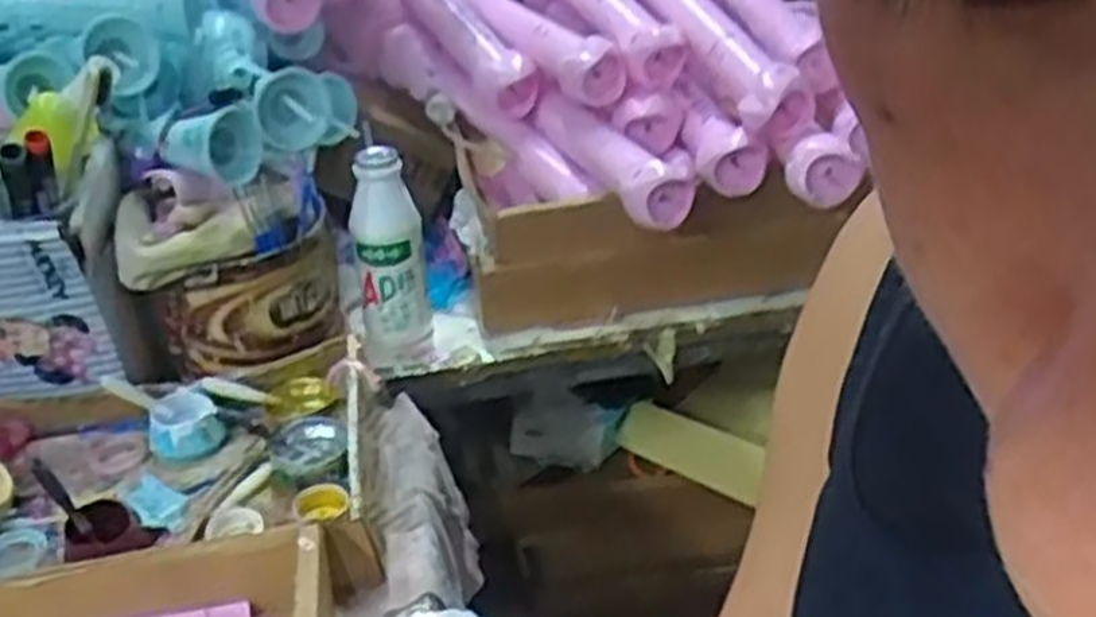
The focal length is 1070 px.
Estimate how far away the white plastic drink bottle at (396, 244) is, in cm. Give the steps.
Endpoints: (377, 145), (399, 366)
True span ≈ 16.0 cm
Apparent span = √((399 − 377)² + (366 − 145)²) = 222 px
Distance = focal length × true span / apparent span = 1070 × 16.0 / 222 = 77.1 cm
